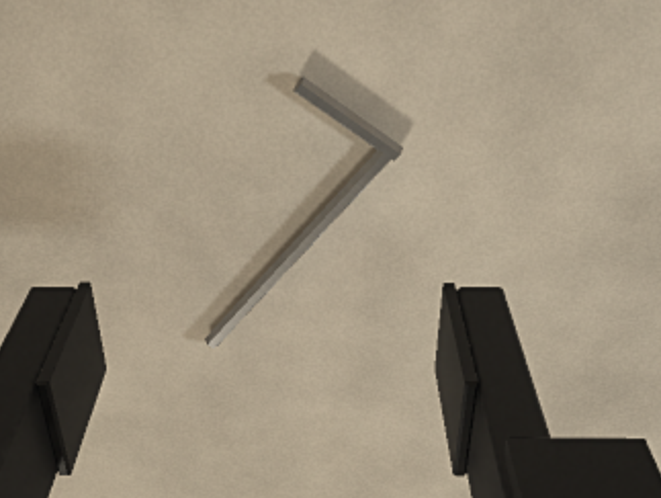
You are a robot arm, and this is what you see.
Check if the spot at pixel (152, 142) is closer to camera than the spot at pixel (545, 406).
1. No 2. Yes
Answer: 2
Work out whether the spot at pixel (649, 415) or the hex key at pixel (328, 214) is the more distant one.
1. the hex key at pixel (328, 214) 2. the spot at pixel (649, 415)
Answer: 2
Please estimate how far the hex key at pixel (328, 214) lies from the spot at pixel (545, 406).
1. 89 millimeters 2. 128 millimeters 3. 61 millimeters
Answer: 1
What's the camera depth reading for the spot at pixel (531, 242)?
1. 188 millimeters 2. 103 millimeters
Answer: 1
Am I right that the spot at pixel (117, 66) is closer to the camera than the spot at pixel (248, 476), or not?
1. Yes 2. No
Answer: 1
